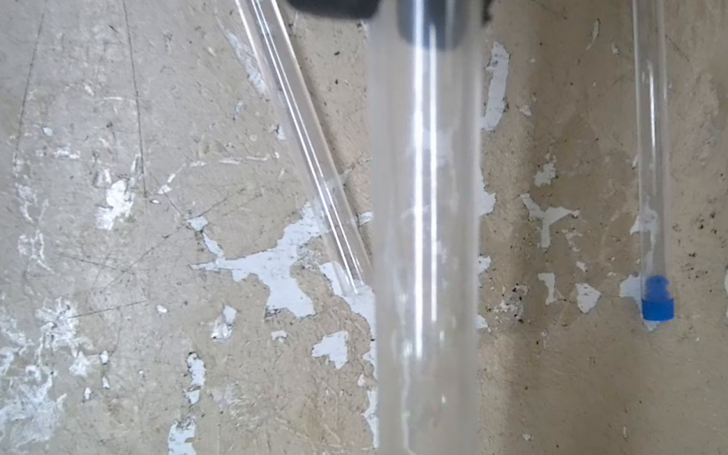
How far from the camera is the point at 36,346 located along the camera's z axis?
207mm

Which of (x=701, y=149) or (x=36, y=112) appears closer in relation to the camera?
(x=36, y=112)

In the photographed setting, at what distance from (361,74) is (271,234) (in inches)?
2.90

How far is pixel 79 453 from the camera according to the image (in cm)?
20.9

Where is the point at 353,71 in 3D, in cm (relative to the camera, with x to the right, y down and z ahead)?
(-0.2, -6.0, 21.0)

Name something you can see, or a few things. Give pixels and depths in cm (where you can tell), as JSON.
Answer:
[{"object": "clear test tube", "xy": [424, 229]}, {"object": "bare tube", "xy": [291, 84], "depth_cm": 20.9}, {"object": "capped tube", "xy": [650, 121], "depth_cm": 21.9}]

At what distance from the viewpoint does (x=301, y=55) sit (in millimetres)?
209

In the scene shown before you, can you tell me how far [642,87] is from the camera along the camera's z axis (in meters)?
0.219

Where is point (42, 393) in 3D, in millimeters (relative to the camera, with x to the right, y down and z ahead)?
(-122, 62, 207)

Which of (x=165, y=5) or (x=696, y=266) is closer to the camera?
(x=165, y=5)

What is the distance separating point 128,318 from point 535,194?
18.1cm

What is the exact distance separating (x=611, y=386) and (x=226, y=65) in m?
0.229

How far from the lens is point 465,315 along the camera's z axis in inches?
2.47

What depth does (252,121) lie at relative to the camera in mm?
209

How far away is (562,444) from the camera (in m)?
0.225

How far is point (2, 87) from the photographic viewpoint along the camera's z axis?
0.665 ft

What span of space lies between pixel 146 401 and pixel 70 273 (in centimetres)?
5.5
